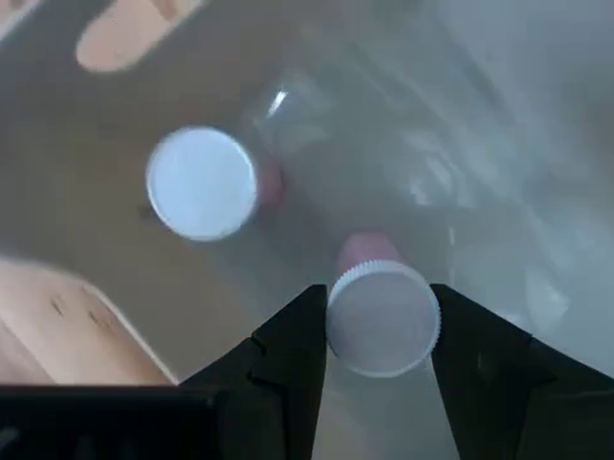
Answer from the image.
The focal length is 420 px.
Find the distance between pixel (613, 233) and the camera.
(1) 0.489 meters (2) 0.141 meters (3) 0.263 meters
2
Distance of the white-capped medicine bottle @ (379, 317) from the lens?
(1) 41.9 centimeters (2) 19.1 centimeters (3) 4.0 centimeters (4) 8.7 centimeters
4
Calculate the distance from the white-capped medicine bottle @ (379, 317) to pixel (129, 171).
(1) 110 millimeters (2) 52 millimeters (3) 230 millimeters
1
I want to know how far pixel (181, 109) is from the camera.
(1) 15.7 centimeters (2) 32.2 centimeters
1
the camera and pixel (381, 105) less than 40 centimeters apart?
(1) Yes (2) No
1
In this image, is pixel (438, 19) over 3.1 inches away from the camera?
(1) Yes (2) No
1
